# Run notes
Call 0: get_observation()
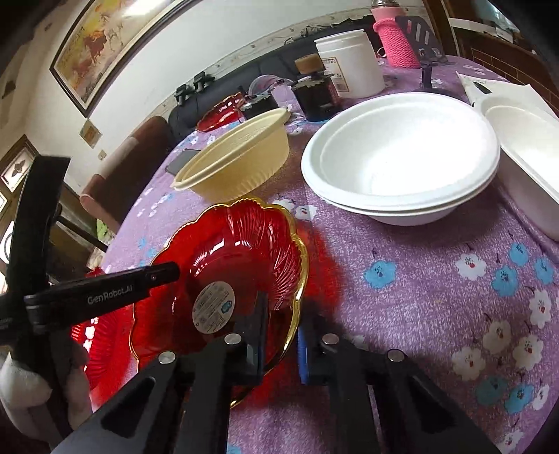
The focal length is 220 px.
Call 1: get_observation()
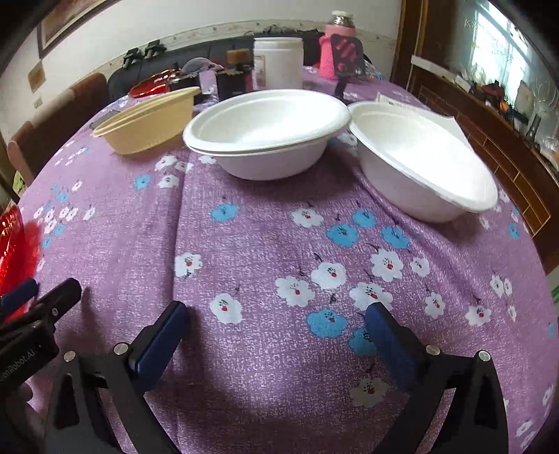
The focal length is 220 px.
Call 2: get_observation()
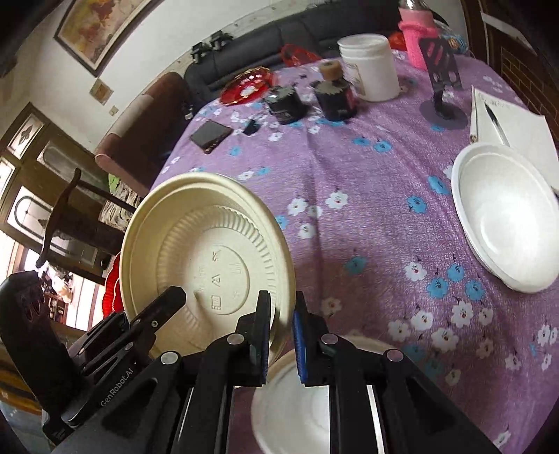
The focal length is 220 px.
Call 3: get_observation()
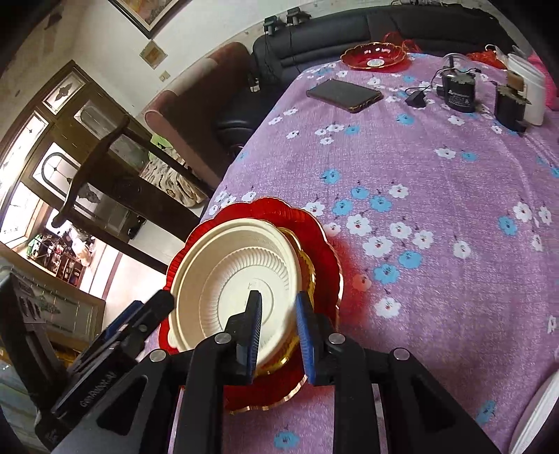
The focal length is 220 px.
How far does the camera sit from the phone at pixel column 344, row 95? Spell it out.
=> thirty-one centimetres
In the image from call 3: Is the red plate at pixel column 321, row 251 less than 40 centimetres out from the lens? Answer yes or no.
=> yes
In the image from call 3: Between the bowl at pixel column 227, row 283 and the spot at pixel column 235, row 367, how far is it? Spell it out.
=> eighteen centimetres
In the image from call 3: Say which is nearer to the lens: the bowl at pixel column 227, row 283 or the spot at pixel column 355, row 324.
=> the spot at pixel column 355, row 324
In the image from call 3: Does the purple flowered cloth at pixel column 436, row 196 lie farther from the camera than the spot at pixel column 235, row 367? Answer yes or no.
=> yes
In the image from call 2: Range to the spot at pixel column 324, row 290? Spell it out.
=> twenty centimetres
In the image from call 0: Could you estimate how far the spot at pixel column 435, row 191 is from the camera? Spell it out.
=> seven centimetres
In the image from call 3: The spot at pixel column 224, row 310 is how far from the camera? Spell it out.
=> twenty-two centimetres
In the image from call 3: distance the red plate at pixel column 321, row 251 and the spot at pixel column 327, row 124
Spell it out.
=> twenty-four centimetres
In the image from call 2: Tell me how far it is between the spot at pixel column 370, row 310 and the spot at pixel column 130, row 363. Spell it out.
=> nineteen centimetres
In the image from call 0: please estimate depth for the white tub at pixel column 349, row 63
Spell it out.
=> twenty-one centimetres
